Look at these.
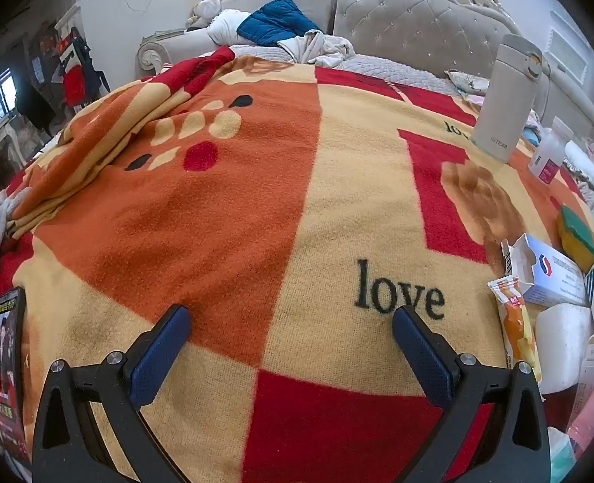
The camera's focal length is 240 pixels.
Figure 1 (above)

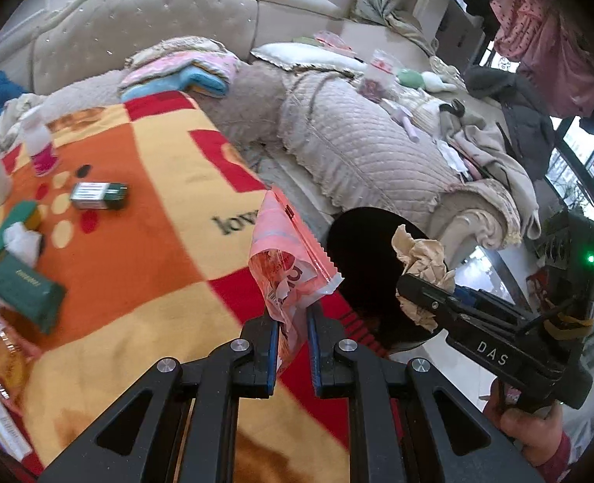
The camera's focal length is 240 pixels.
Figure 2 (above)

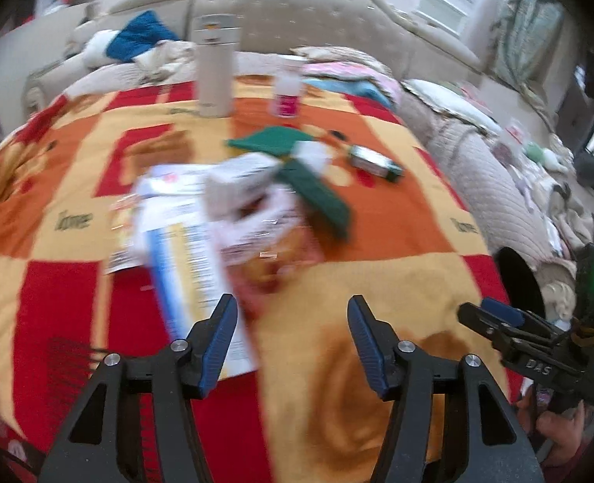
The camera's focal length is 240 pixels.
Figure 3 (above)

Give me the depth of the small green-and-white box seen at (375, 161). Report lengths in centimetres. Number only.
28.8
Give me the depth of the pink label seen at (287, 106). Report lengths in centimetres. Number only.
34.2
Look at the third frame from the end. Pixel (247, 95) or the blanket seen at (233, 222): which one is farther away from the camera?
pixel (247, 95)
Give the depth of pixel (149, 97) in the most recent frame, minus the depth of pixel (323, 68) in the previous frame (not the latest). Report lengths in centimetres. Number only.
-70.1
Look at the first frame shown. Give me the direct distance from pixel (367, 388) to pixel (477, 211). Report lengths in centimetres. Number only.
15.7
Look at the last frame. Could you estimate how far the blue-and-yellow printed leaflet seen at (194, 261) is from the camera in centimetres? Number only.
14.5
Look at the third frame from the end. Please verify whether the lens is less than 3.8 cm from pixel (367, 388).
No
